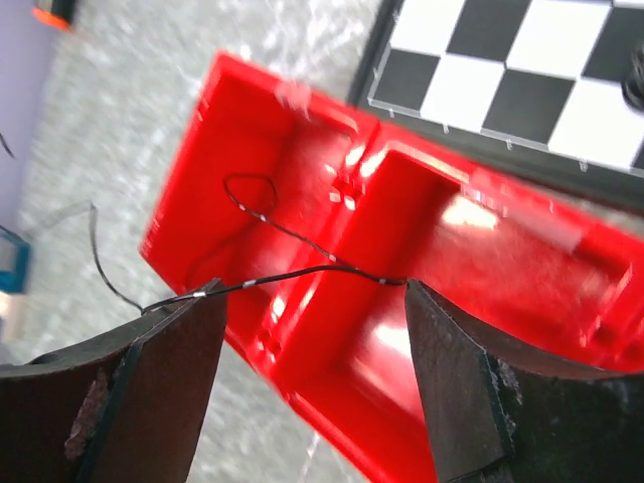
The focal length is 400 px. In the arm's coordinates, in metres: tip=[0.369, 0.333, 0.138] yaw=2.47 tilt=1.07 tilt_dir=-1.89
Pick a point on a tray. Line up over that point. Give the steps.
Tray: pixel (523, 302)
Where the gripper would land: (422, 284)
Offset right in the picture ≈ 0.056 m
Offset up in the picture ≈ -0.009 m
Picture right, in the arm's axes = (cos(yaw), sin(yaw)) = (cos(2.47), sin(2.47)) = (-0.783, 0.622)
Picture up, in the arm's axes = (-sin(yaw), cos(yaw)) = (-0.622, -0.783)
Move = offset right × picture right + offset up × picture up = 0.056 × (-0.783, 0.622) + (-0.009) × (-0.622, -0.783) = (-0.038, 0.042) m
New position = tip + move = (0.369, 0.333) + (-0.038, 0.042) = (0.331, 0.375) m
Distance to move = √((-0.038)² + 0.042²) = 0.057 m
Lined up before the move (within 0.02 m)? 0.057 ≥ 0.02, so no
